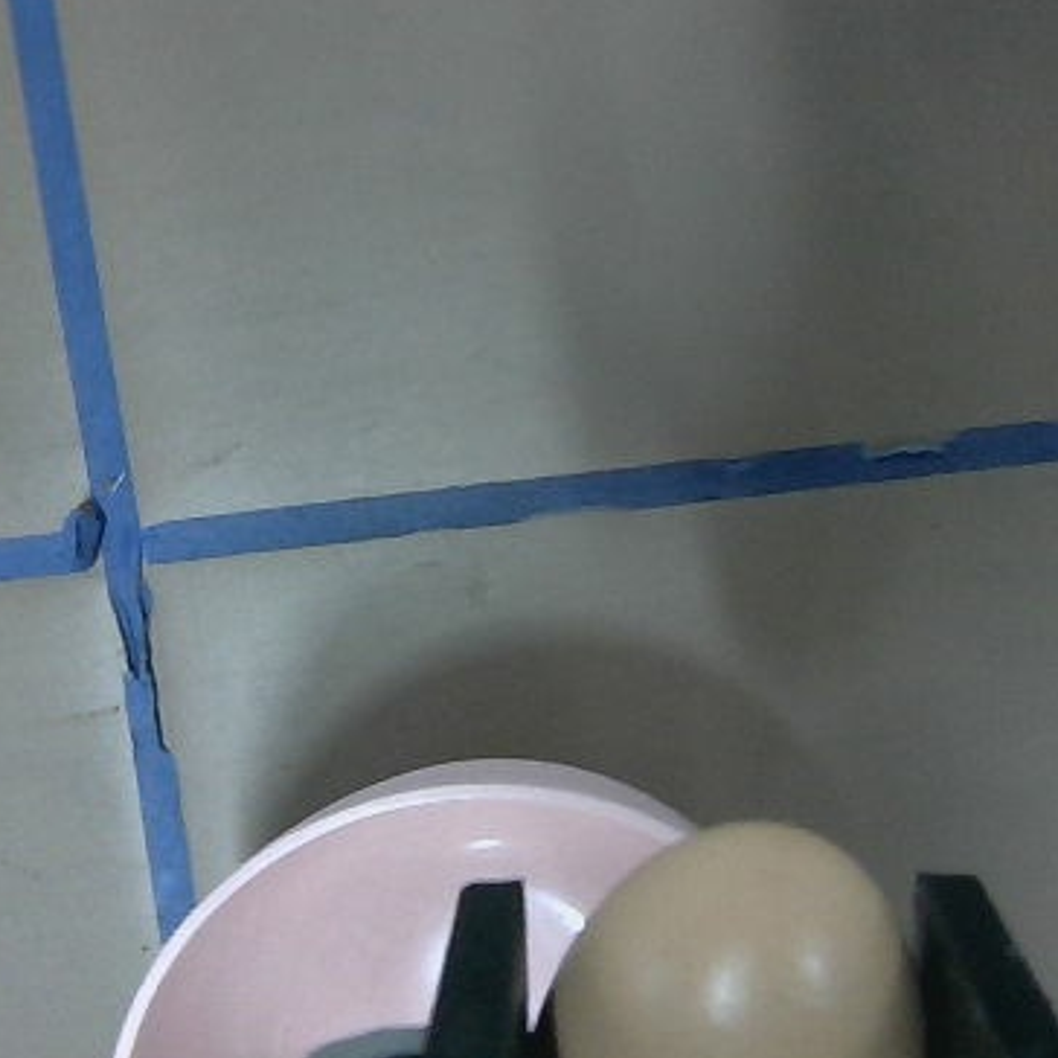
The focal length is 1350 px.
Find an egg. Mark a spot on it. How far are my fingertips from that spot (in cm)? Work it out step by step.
Where the fingertips would meet: pixel (717, 962), depth ≈ 16.0 cm
Egg: pixel (736, 1012), depth ≈ 13.2 cm
Ahead = object depth - fingertip depth = 13.2 - 16.0 = -2.8 cm
Right of the fingertips ≈ 0.0 cm
Down from the fingertips ≈ -0.5 cm
Straight-line distance = √(ahead² + right² + down²) = √((-2.8)² + 0.0² + (-0.5)²) = 2.8 cm
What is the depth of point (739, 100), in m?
0.306
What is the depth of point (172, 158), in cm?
30.4
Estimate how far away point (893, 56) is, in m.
0.305
